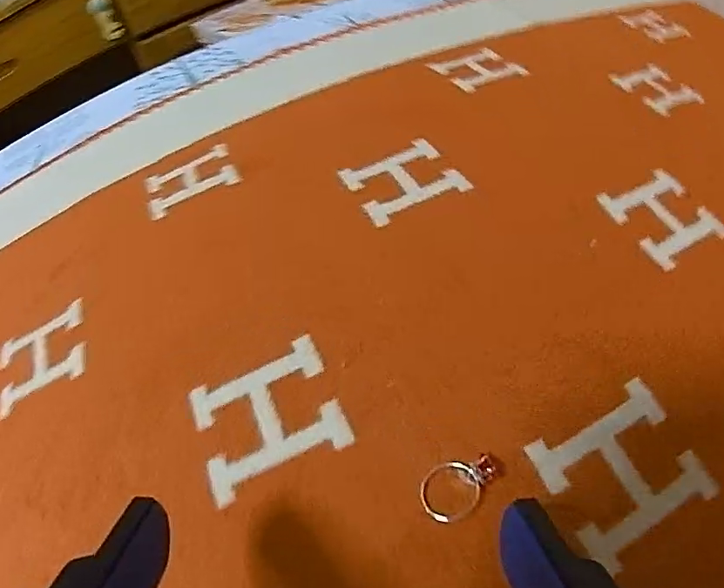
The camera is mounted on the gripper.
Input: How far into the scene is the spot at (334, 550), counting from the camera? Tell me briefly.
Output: Around 13.2 cm.
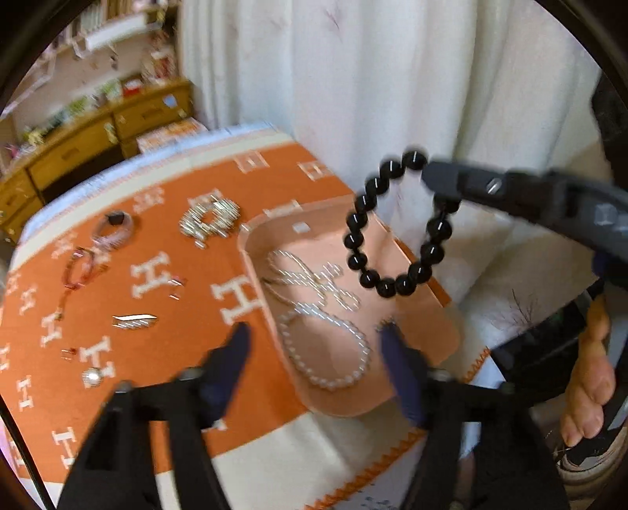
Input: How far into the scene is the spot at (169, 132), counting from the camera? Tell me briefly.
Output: Around 66.8 cm.
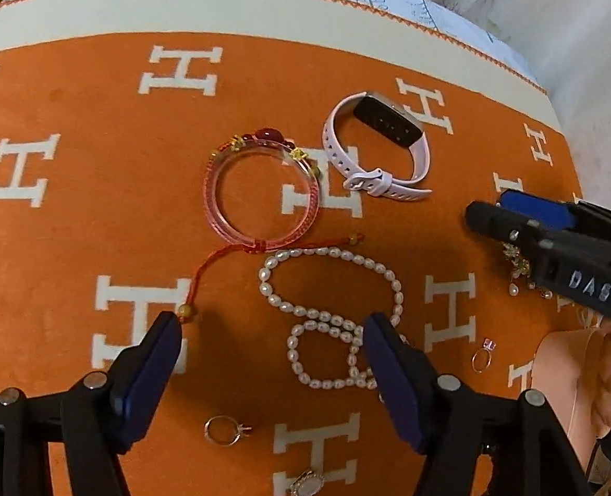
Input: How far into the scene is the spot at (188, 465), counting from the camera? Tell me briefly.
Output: Around 12.0 cm.
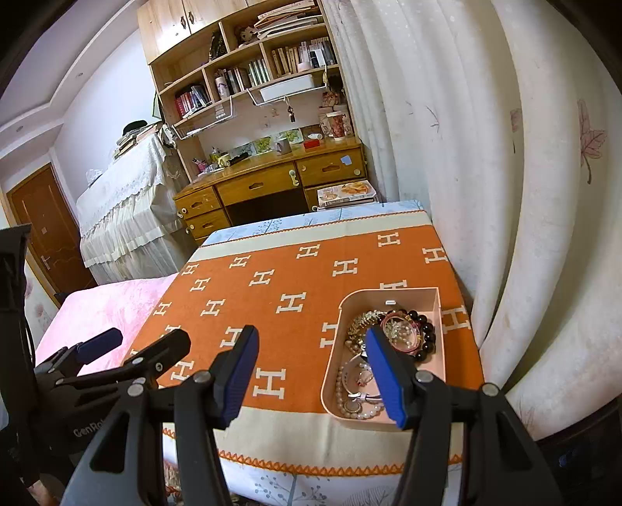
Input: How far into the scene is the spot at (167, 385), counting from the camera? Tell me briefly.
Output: Around 31.8 cm.
